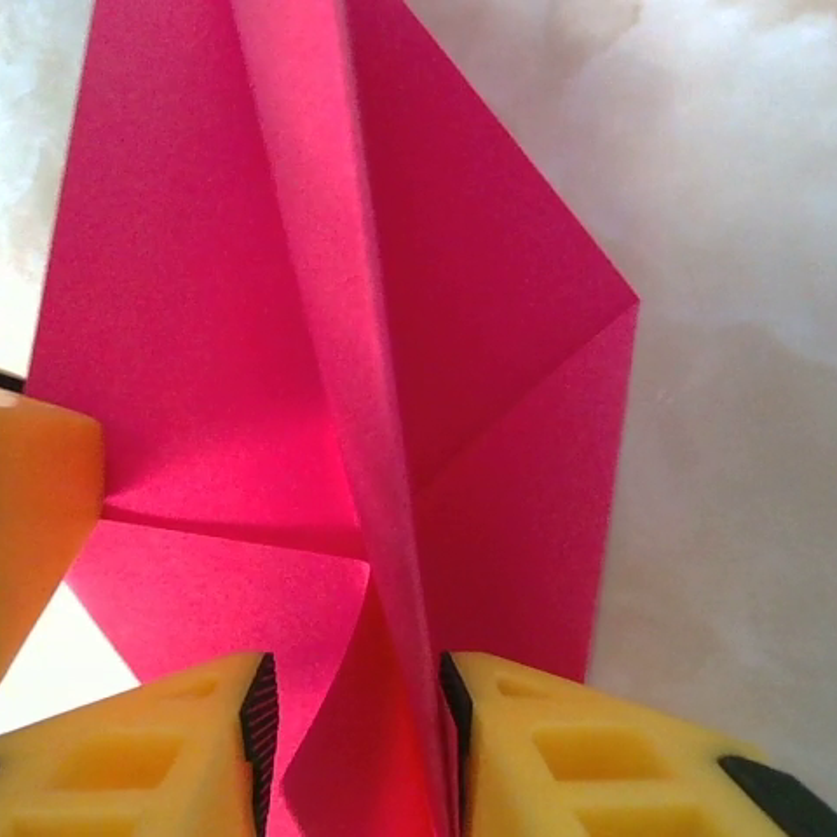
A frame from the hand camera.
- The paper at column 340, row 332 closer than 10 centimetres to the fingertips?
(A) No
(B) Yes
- (B)
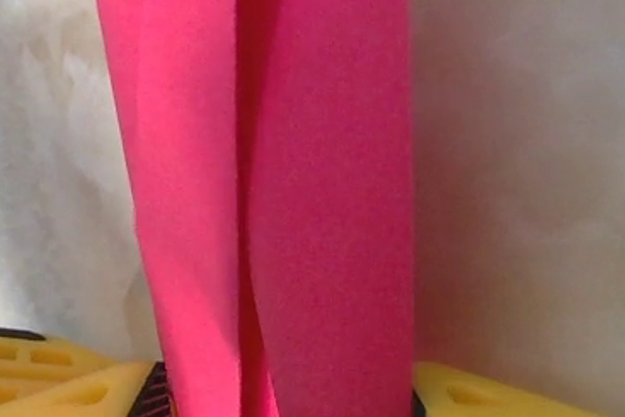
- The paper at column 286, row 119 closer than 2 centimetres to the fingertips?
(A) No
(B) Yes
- (A)
